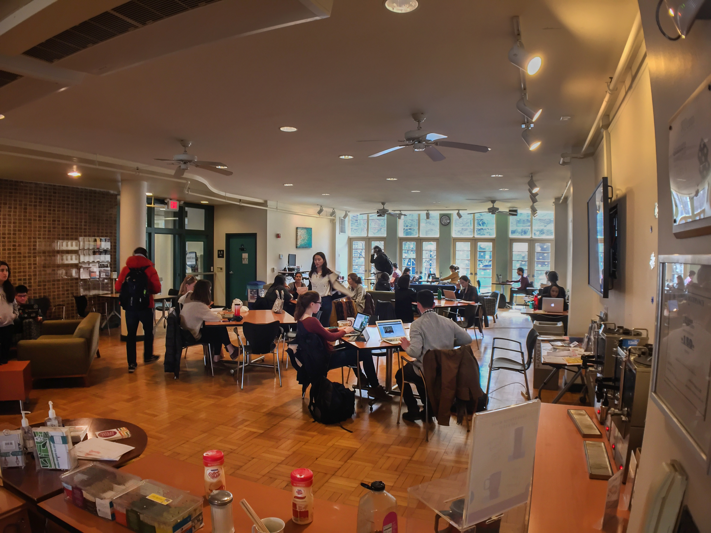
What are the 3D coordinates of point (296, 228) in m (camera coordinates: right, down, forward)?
(-1.83, -1.20, 14.19)

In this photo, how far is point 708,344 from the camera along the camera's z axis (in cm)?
88

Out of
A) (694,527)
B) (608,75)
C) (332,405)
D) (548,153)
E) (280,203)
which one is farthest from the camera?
(280,203)

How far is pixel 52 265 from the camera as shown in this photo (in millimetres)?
8789

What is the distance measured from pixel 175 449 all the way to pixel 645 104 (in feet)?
14.7

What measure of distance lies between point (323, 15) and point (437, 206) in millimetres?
12369

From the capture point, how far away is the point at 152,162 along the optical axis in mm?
7215

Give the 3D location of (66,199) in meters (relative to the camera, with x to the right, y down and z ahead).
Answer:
(-5.73, -1.33, 9.03)

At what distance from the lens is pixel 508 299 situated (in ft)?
50.5

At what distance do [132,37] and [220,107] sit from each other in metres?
2.16

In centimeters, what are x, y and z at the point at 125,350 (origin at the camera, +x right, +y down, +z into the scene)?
(-391, 143, 775)

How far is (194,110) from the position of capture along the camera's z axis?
447cm

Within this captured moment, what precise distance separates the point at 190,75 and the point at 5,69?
1.25 meters

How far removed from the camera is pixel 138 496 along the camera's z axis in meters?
1.68

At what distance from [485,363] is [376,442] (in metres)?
3.44

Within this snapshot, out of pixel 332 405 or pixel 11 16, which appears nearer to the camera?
pixel 11 16

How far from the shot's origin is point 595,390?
8.50 ft

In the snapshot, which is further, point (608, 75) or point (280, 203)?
point (280, 203)

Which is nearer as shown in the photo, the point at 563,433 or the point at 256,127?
the point at 563,433

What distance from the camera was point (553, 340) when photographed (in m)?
4.90

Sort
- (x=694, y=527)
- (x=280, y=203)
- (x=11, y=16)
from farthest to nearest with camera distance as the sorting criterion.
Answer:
(x=280, y=203) > (x=11, y=16) > (x=694, y=527)

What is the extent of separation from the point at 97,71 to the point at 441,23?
6.67ft

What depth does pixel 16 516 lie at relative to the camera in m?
1.84
